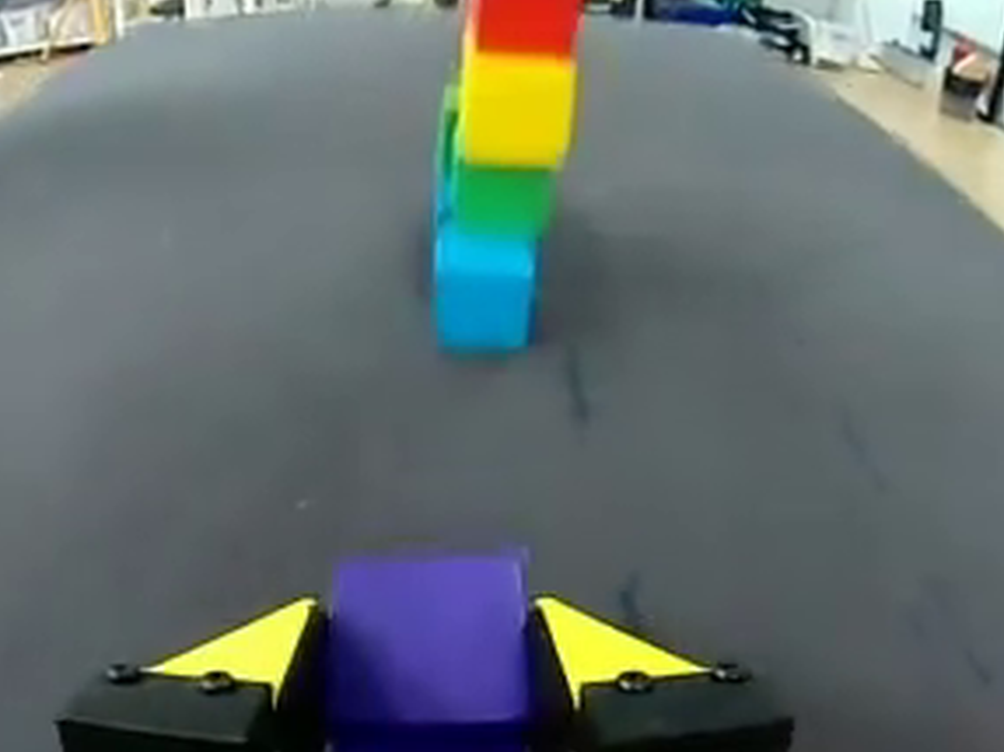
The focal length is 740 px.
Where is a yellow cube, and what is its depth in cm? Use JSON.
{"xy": [519, 103], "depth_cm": 21.1}
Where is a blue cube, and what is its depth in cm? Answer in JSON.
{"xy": [481, 278], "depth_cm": 22.9}
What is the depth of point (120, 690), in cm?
7.2
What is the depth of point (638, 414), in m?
0.218
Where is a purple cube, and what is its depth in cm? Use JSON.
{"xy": [425, 627], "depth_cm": 10.1}
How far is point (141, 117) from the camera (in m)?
0.447
